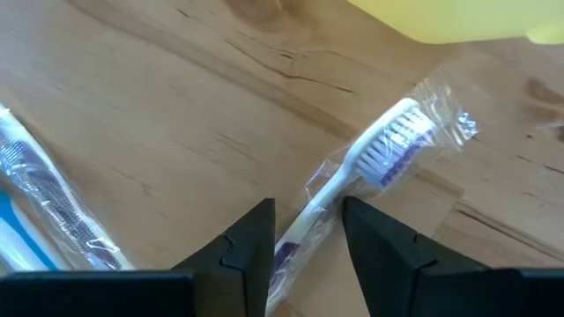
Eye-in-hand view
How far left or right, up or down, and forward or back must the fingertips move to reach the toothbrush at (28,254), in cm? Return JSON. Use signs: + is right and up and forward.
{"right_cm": -11.5, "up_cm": -2.1, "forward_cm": -0.3}
